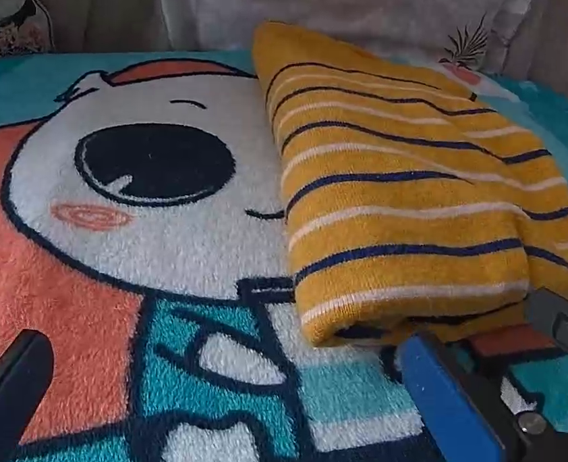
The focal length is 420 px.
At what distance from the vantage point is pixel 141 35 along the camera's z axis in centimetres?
41.8

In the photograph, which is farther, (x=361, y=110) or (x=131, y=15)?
(x=131, y=15)

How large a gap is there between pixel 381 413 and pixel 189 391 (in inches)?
3.41

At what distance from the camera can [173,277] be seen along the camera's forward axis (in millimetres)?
209

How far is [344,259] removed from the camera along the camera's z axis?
6.79 inches

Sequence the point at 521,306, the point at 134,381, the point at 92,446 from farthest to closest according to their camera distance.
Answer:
the point at 521,306 → the point at 134,381 → the point at 92,446

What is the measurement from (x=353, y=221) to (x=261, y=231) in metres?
0.074

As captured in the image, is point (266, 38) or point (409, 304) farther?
point (266, 38)

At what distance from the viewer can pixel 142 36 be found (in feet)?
1.374

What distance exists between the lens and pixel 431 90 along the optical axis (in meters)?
0.281

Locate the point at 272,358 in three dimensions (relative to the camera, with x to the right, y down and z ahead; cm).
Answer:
(-0.4, 5.9, 18.6)

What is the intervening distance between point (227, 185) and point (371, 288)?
13.4cm

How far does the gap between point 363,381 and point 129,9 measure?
43.6 cm

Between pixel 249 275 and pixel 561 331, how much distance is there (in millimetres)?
156

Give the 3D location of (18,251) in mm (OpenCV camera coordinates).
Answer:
(-147, 13, 197)

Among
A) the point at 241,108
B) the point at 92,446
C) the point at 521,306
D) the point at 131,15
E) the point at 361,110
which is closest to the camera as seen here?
the point at 92,446

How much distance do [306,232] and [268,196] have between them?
7.9cm

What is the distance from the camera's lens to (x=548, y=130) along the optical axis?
0.412m

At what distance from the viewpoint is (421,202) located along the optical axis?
19.3 centimetres

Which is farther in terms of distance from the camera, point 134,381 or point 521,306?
point 521,306

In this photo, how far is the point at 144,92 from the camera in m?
0.333

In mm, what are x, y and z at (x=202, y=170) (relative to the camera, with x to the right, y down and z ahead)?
(-54, -40, 270)

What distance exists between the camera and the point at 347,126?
222mm
